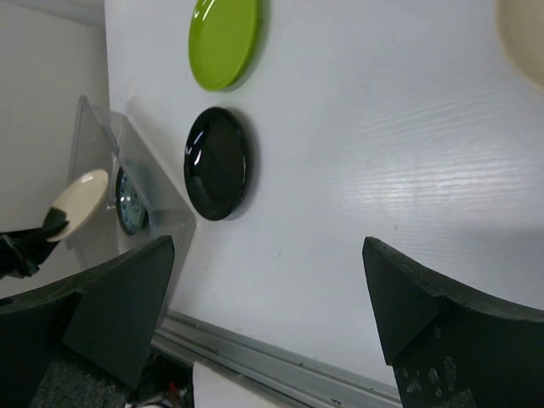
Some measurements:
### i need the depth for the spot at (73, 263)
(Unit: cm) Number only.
77

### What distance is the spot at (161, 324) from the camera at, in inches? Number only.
24

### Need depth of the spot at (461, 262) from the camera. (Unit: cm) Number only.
24

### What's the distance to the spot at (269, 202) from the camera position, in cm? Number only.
39

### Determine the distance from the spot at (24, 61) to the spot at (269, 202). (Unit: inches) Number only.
29

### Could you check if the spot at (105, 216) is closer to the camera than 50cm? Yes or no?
No.

